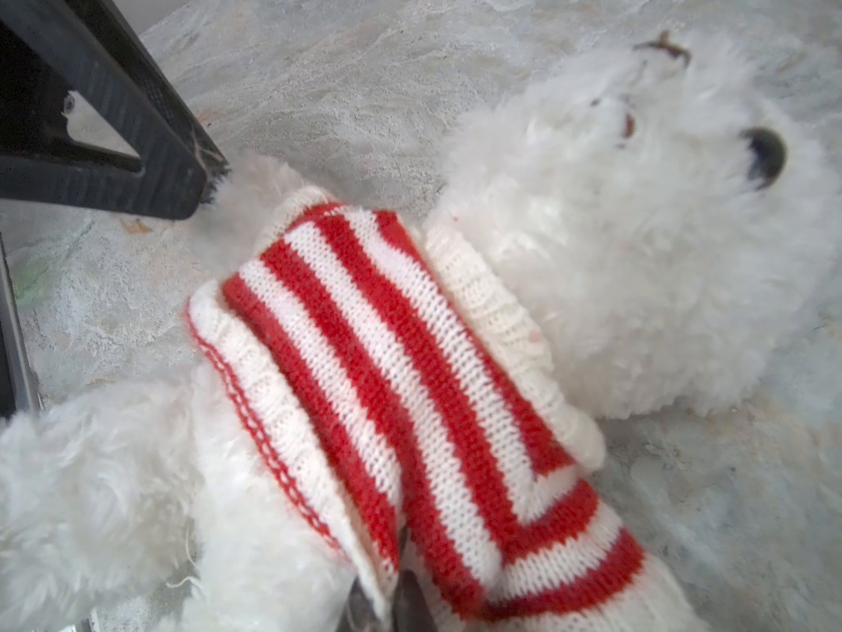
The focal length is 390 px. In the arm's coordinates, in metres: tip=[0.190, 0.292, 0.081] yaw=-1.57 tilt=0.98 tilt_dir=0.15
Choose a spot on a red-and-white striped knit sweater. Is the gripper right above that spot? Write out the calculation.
Red-and-white striped knit sweater: pixel (395, 427)
Going straight down, the gripper lands at: (412, 596)
Offset right in the image ≈ 0.009 m, after correcting for the viewing angle (in raw pixels, the point is left of the landing spot)
Offset up in the image ≈ 0.032 m
Image right, in the arm's axes = (cos(yaw), sin(yaw)) = (cos(-1.57), sin(-1.57)) = (0.001, -1.000)
Image up, in the arm's axes = (-sin(yaw), cos(yaw)) = (1.000, 0.001)
Move = offset right * image right + offset up * image up = 0.009 * (0.001, -1.000) + 0.032 * (1.000, 0.001) = (0.032, -0.009) m
Goal = tip + move = (0.190, 0.292) + (0.032, -0.009) = (0.222, 0.283) m
Distance to move = sqrt(0.032^2 + (-0.009)^2) = 0.033 m
Lined up (within 0.02 m)? 0.033 >= 0.02, so no
